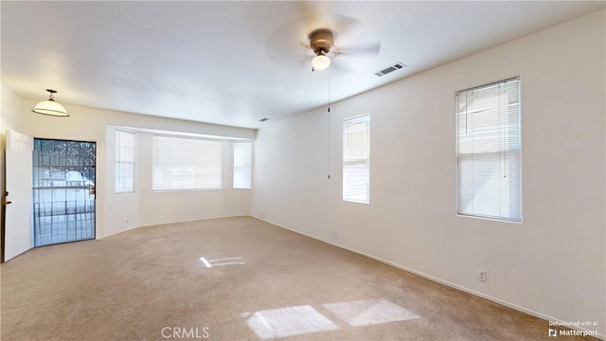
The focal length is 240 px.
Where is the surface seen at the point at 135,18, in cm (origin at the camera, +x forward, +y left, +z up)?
(205, 140, 128)

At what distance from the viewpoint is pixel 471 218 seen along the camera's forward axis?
2.74 metres

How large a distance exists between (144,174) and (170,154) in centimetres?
80

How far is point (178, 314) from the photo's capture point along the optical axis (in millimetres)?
2322

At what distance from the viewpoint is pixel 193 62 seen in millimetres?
2857

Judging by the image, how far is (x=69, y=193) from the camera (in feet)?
16.0

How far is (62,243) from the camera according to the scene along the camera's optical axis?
4551mm

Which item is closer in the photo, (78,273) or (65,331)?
(65,331)

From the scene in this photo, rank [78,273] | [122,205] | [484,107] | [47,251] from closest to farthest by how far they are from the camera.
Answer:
[484,107], [78,273], [47,251], [122,205]

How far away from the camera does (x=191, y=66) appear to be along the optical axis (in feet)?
9.78

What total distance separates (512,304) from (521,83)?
218 centimetres

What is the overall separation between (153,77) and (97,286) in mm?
2673

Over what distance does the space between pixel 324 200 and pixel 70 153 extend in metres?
5.14

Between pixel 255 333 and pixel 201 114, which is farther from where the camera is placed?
pixel 201 114

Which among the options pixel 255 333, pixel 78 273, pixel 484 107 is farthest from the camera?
pixel 78 273

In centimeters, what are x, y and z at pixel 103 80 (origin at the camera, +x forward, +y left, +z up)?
(343, 280, 125)

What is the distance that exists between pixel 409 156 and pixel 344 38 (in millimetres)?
1807

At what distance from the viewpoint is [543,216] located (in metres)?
2.26

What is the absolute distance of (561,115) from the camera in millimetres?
2180

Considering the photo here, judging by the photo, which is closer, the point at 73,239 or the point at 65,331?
the point at 65,331

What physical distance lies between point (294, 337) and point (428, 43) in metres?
3.01

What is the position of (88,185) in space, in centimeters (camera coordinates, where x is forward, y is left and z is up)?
(500, 438, -30)

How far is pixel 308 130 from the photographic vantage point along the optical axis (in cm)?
526
